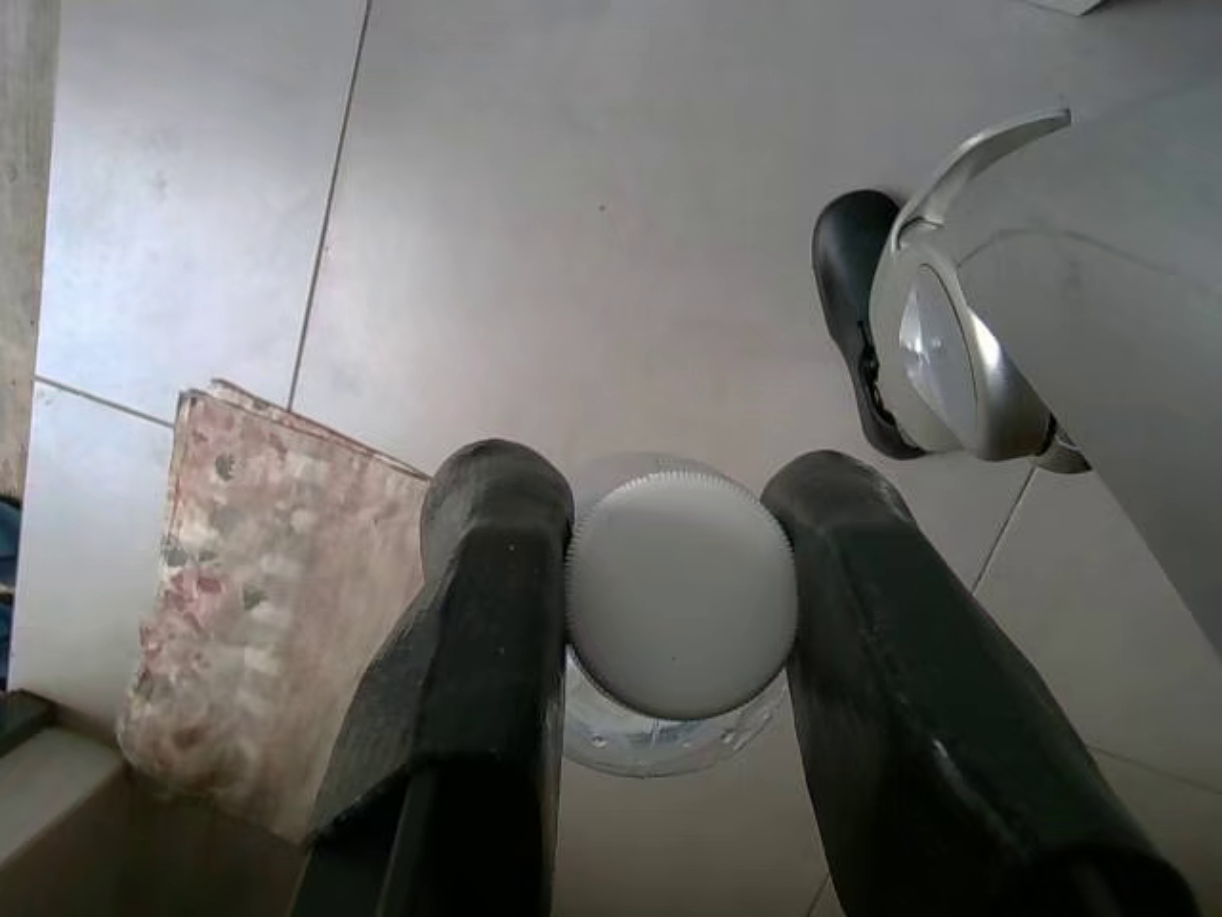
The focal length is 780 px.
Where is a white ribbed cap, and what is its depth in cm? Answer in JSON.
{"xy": [680, 562], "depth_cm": 8.2}
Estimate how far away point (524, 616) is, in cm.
6.3
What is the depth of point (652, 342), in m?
0.593
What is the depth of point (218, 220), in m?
0.620
